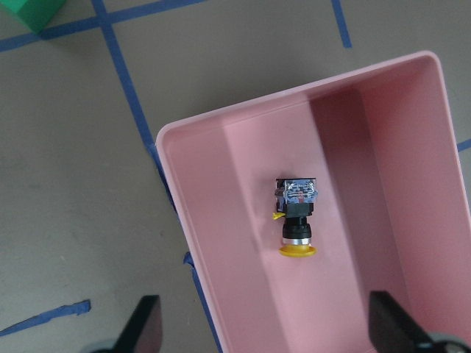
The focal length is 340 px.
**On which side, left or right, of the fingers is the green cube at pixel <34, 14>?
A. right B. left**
B

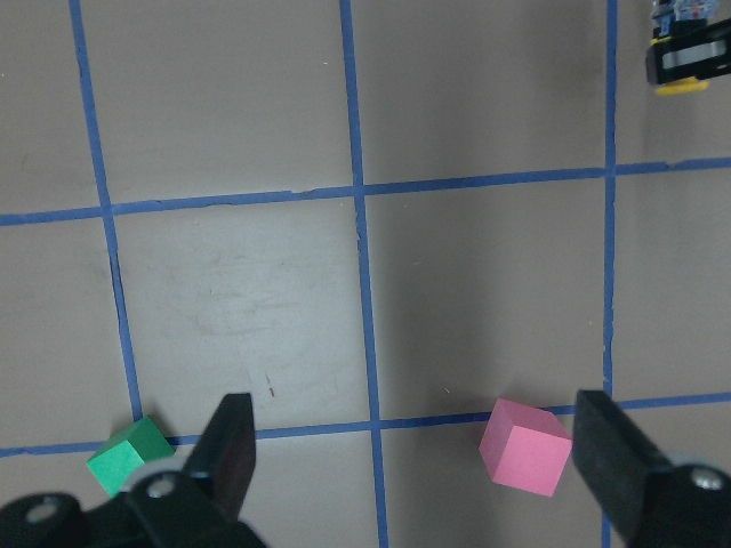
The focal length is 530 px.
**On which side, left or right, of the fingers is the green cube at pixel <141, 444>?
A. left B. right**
A

